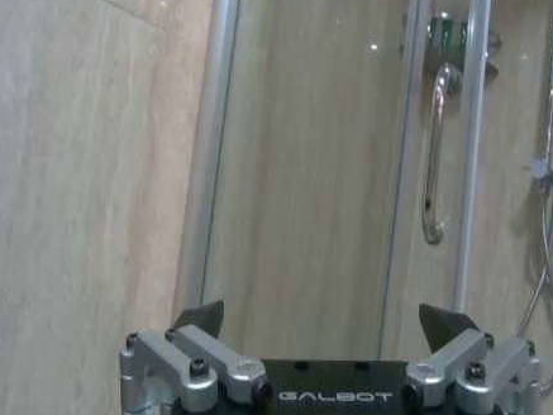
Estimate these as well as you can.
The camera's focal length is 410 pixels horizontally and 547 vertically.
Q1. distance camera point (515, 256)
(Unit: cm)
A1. About 107.8cm

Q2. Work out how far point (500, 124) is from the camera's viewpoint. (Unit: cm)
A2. About 114.1cm

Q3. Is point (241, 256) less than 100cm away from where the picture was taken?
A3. Yes

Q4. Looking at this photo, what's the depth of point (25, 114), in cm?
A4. About 55.2cm

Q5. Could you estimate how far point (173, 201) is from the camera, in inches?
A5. About 28.0in

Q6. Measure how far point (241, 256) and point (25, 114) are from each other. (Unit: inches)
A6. About 13.1in

